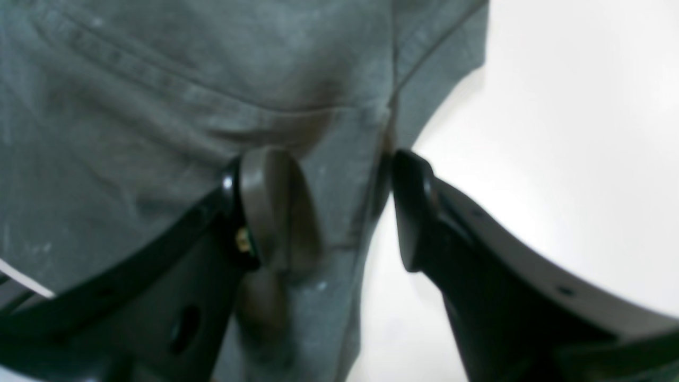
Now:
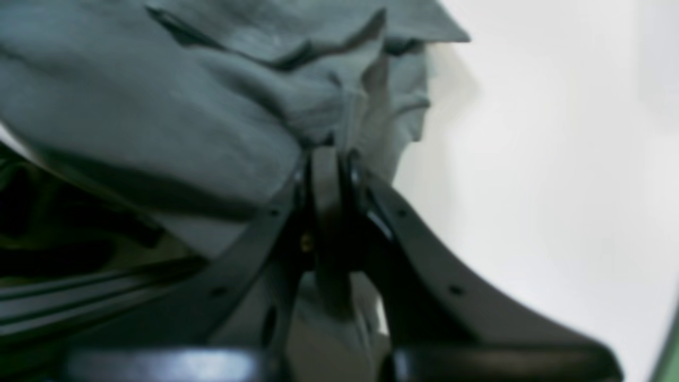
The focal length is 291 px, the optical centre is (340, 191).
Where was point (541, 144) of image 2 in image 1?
[619, 136]
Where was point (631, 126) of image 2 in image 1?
out of view
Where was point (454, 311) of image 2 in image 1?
on the gripper
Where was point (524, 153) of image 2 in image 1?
[587, 152]
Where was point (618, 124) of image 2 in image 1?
out of view
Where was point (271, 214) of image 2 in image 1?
on the gripper
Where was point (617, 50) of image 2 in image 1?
out of view
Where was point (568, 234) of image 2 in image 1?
[616, 275]
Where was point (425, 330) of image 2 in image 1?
on the gripper
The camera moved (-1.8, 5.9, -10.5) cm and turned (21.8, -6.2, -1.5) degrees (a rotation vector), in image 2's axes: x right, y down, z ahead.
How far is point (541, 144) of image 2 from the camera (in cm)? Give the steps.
Same point in image 1: (619, 136)
Lens distortion: small
With the camera's turn undone = (619, 136) rotated by (-21.8, 6.2, 1.5) degrees = (689, 257)
Shift in x = 689 - 541 = 148 px
Pixels from centre = 689 - 340 = 349 px
Depth = (focal length * move right - pixels from centre * move ahead) / shift = (291 * (-1.8) - 349 * (-10.5)) / 148 = (-523.8 - (-3664.5)) / 148 = 3140.7 / 148 = 21.2 cm
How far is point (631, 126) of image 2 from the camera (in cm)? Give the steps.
Same point in image 1: out of view, so can't triangulate
Estimated depth: about 21.0 cm
